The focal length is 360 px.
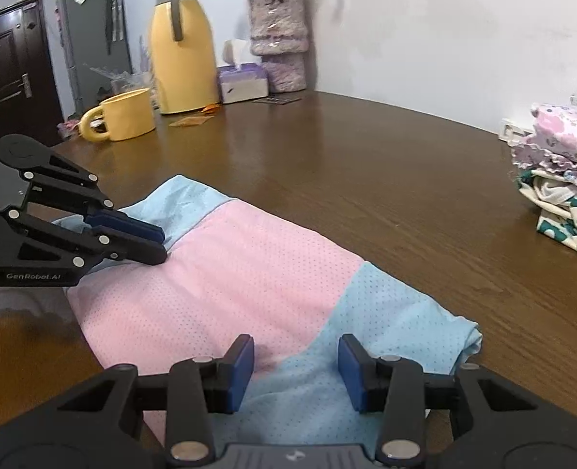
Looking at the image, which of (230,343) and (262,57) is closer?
(230,343)

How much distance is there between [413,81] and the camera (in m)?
0.57

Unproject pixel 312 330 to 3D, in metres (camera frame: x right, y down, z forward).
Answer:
(0.011, 0.041, 0.153)

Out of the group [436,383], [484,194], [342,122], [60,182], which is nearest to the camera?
[436,383]

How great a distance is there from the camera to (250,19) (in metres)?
0.71

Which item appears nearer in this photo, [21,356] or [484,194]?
[21,356]

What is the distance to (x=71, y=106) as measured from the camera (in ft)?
11.61

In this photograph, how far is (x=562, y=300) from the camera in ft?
0.58

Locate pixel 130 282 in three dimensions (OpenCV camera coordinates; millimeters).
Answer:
(-101, 29, 214)

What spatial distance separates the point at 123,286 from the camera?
0.692ft

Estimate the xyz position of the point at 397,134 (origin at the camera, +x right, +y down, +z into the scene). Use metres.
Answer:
(0.145, -0.136, 0.460)

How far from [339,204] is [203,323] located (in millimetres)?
163

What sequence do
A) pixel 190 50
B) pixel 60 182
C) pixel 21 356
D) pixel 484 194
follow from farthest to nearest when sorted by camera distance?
pixel 190 50 > pixel 484 194 > pixel 60 182 > pixel 21 356

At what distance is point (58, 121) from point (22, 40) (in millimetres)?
1219

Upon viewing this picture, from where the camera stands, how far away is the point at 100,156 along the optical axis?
0.52 m

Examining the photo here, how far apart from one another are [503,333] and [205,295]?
16.8 centimetres

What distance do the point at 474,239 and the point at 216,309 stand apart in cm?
18.6

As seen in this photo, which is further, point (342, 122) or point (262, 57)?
point (262, 57)

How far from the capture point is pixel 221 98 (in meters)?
0.73

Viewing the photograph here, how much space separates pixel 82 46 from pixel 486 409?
321.9 cm

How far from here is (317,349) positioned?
14.3 cm

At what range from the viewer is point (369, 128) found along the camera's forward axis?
492 millimetres

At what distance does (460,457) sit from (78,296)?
0.23 m
